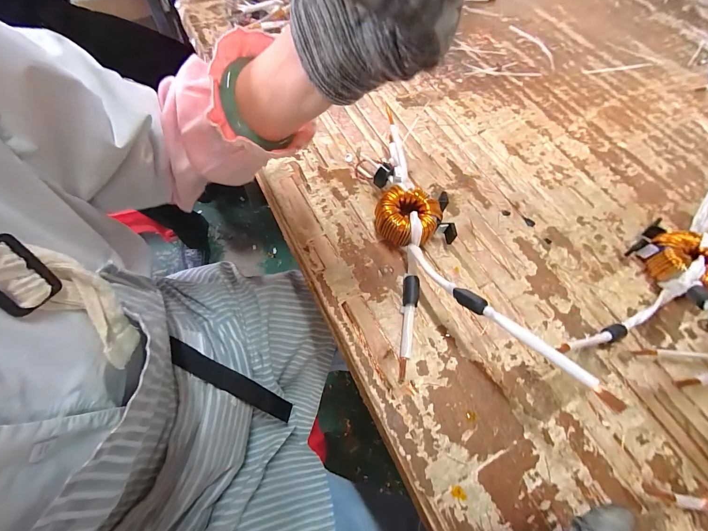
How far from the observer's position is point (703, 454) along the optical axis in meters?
0.28

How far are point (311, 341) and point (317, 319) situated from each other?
34mm

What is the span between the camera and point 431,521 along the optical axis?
24.8 centimetres

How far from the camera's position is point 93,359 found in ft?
0.62

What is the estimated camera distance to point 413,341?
0.31 metres

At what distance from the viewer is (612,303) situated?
348 millimetres

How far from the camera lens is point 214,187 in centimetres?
124.0

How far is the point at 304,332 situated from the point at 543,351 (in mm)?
283

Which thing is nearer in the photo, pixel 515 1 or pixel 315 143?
pixel 315 143

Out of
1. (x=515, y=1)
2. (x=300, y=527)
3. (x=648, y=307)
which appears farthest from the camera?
(x=515, y=1)

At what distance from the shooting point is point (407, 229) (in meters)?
0.34

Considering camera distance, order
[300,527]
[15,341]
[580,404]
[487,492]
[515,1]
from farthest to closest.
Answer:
[515,1] → [300,527] → [580,404] → [487,492] → [15,341]

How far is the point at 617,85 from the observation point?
1.744ft

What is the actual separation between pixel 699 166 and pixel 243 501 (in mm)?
760

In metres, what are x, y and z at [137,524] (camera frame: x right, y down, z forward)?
(-0.202, 0.242, 0.288)

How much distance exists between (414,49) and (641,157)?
0.50 metres

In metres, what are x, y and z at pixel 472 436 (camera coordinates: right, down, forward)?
(0.105, 0.152, 0.276)

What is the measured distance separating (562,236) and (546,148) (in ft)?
0.51

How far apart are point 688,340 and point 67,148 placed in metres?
0.58

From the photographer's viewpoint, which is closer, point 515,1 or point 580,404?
point 580,404

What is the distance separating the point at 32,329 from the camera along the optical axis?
16.5 centimetres

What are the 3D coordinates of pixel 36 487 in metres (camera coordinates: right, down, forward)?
(-0.169, 0.118, 0.164)

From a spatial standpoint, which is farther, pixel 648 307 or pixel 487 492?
pixel 648 307
